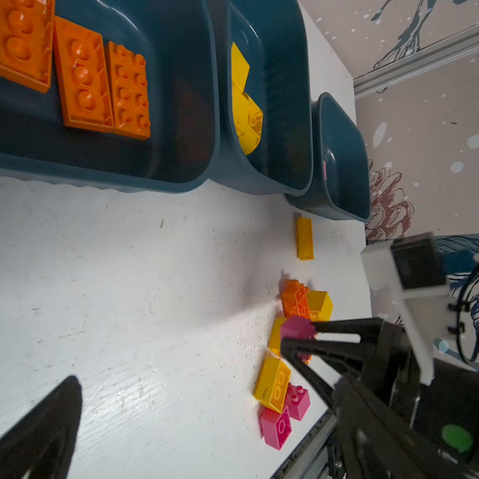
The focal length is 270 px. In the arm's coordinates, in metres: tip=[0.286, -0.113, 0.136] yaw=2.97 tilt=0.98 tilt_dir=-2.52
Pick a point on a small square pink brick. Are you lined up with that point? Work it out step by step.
Small square pink brick: pixel (274, 423)
Going straight down, the gripper lands at: (69, 339)
Offset right in the picture: about 0.222 m
Offset up in the picture: about -0.114 m
Picture right, in the arm's axes = (cos(yaw), sin(yaw)) = (cos(2.97), sin(2.97)) = (-0.985, 0.171)
Picture up, in the arm's axes = (-sin(yaw), cos(yaw)) = (-0.171, -0.985)
Move = offset right * picture right + offset up * picture up = 0.222 * (-0.985, 0.171) + (-0.114) * (-0.171, -0.985) = (-0.199, 0.150) m
New position = tip + move = (0.286, -0.113) + (-0.199, 0.150) = (0.087, 0.037) m
Distance to move = sqrt((-0.199)^2 + 0.150^2) = 0.249 m
Lined up (within 0.02 m)? 0.249 >= 0.02, so no
